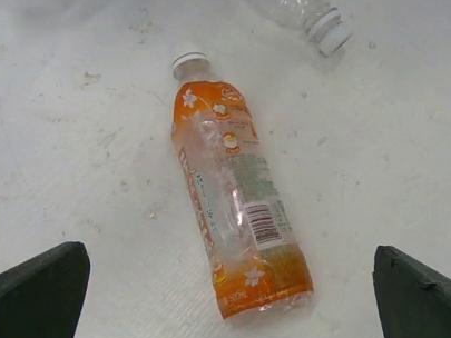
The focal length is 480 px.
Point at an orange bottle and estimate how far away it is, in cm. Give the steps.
Location: (239, 211)
Edge pixels: (189, 192), (269, 167)
Apparent size = √((269 - 189)² + (192 - 167)²) = 84 px
Physical size ≈ 6.0 cm
Depth = focal length × physical size / apparent size = 480 × 6.0 / 84 = 34.3 cm
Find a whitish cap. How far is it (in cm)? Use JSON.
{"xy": [330, 29], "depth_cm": 40.4}
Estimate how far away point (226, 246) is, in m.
0.324
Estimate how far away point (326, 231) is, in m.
0.382
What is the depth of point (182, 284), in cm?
37.3
